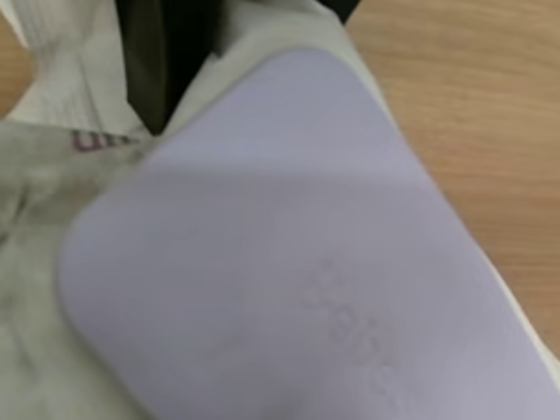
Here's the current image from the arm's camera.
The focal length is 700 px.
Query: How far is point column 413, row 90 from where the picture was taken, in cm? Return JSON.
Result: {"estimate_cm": 24.0}
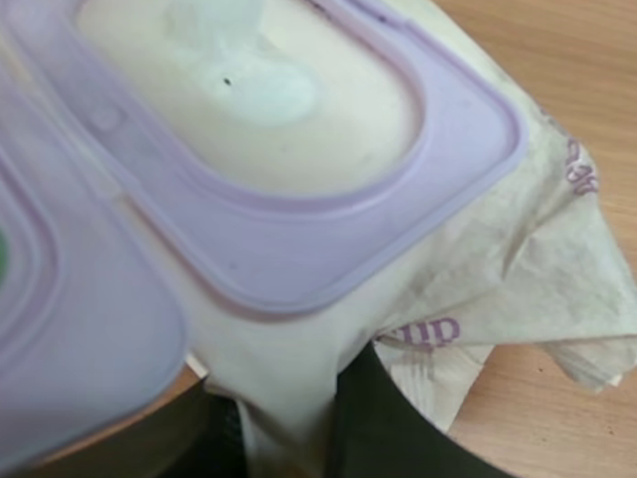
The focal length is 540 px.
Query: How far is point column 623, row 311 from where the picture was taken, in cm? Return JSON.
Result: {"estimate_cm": 11.4}
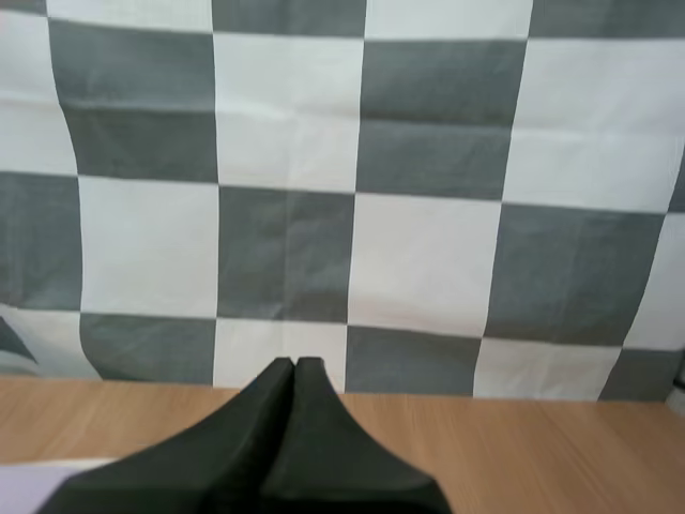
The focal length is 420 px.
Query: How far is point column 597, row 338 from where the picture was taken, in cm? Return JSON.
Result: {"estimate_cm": 46.5}
